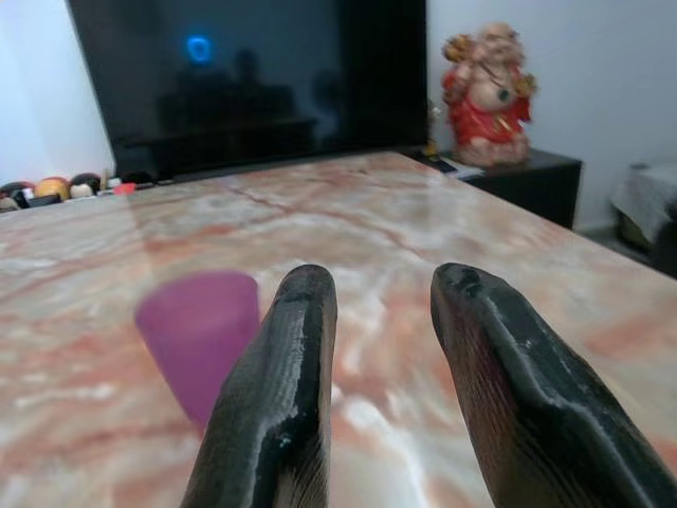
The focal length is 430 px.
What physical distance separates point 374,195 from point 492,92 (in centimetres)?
93.8

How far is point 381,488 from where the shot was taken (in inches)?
8.67

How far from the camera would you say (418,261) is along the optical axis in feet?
1.489

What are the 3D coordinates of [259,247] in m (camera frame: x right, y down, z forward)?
(-0.097, -0.001, 0.537)

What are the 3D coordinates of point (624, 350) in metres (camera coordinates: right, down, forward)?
(0.202, 0.072, 0.296)

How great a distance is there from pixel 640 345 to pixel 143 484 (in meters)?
0.336

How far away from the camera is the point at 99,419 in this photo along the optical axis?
0.290 m

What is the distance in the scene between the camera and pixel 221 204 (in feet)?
2.421

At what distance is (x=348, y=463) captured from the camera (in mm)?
237

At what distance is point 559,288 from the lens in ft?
1.243

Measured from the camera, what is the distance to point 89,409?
30.0cm

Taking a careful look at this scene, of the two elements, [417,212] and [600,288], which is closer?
[600,288]

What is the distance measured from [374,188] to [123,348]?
47.8 centimetres

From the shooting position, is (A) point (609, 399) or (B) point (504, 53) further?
(B) point (504, 53)

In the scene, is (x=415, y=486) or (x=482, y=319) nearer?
(x=482, y=319)

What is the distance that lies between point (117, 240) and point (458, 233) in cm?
47.6

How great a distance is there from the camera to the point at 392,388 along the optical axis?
28.5cm

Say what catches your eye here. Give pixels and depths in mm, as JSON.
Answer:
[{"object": "red figurine", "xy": [486, 95], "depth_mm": 1398}]
